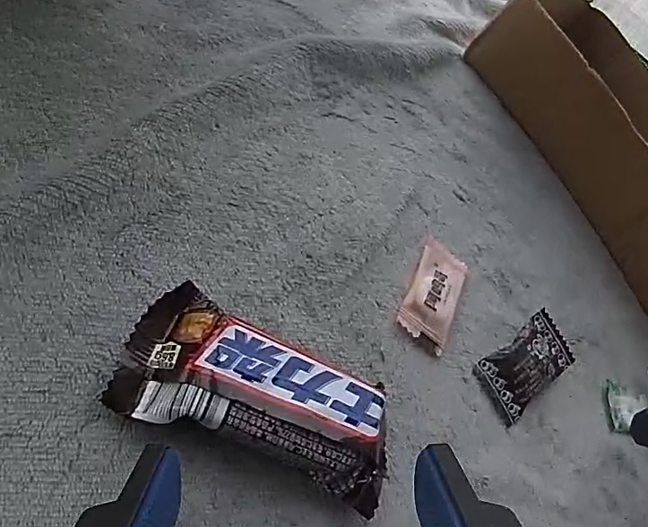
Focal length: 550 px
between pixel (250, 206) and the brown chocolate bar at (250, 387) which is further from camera pixel (250, 206)
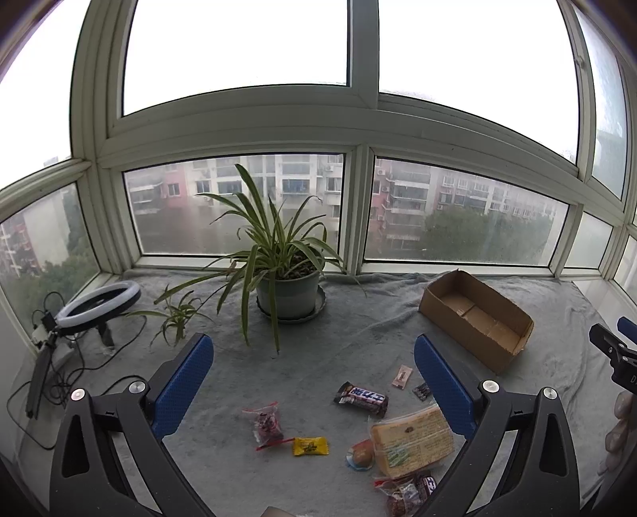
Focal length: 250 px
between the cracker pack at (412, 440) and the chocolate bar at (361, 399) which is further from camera the chocolate bar
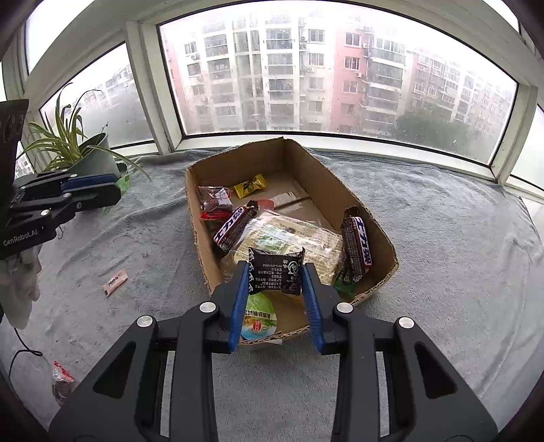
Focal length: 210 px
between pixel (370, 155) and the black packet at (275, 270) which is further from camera pixel (370, 155)
